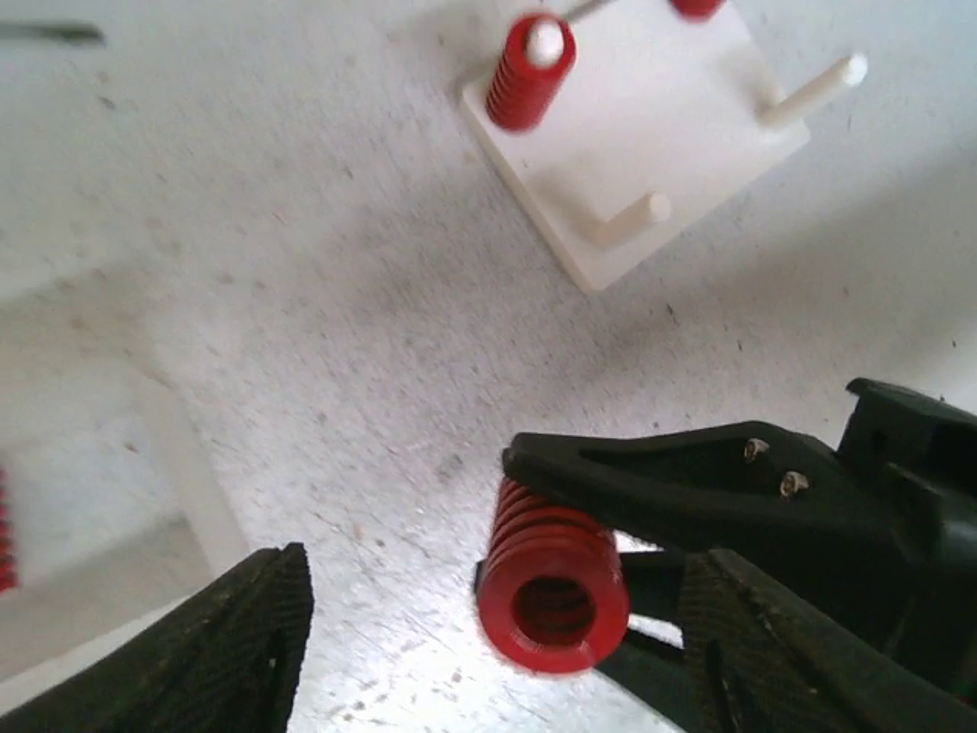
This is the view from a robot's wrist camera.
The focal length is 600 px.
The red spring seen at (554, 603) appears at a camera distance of 12.4 centimetres.
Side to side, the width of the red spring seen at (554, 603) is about 2.9 centimetres.
